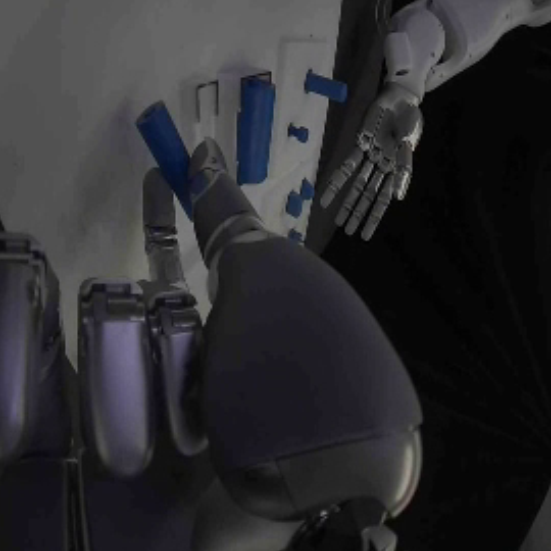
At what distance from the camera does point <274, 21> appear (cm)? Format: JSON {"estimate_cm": 21.0}
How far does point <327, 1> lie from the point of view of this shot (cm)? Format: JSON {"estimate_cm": 28.2}
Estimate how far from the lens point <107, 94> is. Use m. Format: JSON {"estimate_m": 0.113}
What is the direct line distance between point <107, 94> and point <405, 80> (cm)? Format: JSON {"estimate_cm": 43.0}
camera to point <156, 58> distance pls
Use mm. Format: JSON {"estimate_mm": 130}
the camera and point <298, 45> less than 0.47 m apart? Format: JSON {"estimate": true}
